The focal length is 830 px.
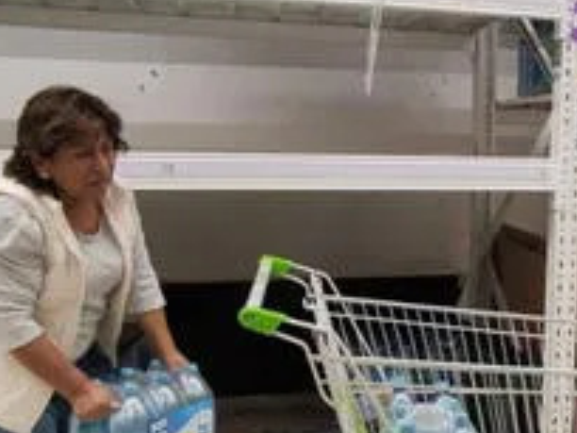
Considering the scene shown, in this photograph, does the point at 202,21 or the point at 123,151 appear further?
the point at 202,21

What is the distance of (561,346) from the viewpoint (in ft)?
8.03

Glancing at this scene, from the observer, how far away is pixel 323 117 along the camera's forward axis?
3490mm

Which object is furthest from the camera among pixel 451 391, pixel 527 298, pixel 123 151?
pixel 527 298

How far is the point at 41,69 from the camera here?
11.2 ft

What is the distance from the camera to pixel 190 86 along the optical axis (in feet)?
11.3

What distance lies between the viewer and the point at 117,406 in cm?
205

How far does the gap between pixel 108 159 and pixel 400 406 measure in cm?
89

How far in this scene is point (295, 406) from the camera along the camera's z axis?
3516 mm

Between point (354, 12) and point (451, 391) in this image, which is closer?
point (451, 391)

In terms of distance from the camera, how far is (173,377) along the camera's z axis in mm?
2162

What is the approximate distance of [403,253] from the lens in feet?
11.9

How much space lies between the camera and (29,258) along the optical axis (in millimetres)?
1967

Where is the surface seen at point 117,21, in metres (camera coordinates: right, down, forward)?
(-0.60, -0.72, 3.41)

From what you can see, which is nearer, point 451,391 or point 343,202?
point 451,391

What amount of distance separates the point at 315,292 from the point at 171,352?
638 millimetres

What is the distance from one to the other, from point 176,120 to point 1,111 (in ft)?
1.98

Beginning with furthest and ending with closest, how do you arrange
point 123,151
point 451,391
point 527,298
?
point 527,298 → point 123,151 → point 451,391

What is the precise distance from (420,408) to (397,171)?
852 mm

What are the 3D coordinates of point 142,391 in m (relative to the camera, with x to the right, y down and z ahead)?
(-0.33, 0.43, 2.10)

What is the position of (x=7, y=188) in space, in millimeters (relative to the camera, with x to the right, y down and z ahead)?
(-576, -53, 1975)

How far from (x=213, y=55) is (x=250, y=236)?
0.73 m

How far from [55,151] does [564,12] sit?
1421 mm
